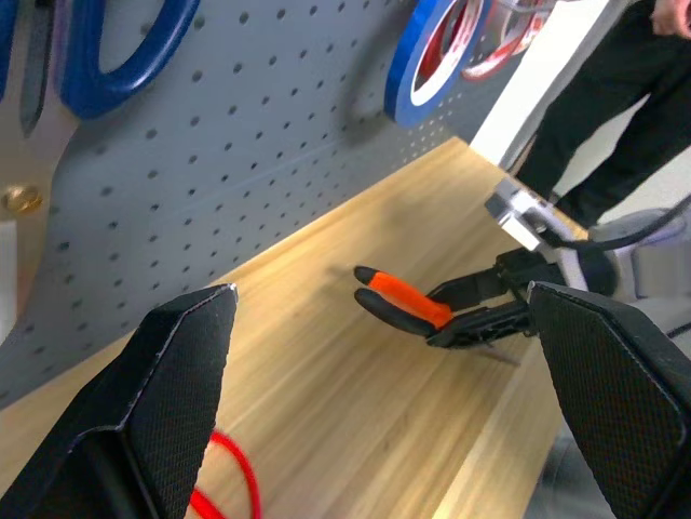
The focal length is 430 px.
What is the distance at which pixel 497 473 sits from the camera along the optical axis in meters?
0.318

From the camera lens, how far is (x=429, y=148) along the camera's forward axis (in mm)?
562

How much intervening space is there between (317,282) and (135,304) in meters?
0.148

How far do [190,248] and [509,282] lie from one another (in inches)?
8.87

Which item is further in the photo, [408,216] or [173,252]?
[408,216]

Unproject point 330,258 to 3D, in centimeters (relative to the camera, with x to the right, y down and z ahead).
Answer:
(-1.1, -0.2, 39.8)

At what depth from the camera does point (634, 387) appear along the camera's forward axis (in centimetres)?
6.6

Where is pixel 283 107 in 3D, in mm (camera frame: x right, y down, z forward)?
(-37, -97, 268)

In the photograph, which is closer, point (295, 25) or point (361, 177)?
point (295, 25)

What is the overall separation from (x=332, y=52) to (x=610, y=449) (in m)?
0.260

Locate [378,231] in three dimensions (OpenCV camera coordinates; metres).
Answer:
(0.037, -0.030, 0.441)

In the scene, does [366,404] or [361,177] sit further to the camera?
[361,177]

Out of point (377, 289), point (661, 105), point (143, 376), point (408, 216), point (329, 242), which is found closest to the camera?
point (143, 376)

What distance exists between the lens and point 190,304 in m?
0.082

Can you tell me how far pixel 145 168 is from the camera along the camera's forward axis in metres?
0.217

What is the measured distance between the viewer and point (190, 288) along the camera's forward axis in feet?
1.075

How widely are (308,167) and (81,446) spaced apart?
30.6 centimetres

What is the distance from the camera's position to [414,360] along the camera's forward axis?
0.355 metres

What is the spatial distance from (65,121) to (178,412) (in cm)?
9.2

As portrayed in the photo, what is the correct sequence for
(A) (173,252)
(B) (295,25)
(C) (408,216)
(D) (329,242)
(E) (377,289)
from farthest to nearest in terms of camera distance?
1. (C) (408,216)
2. (D) (329,242)
3. (E) (377,289)
4. (A) (173,252)
5. (B) (295,25)

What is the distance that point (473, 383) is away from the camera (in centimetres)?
36.0

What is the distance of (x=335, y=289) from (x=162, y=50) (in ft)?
0.881

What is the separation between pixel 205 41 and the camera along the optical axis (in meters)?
0.193
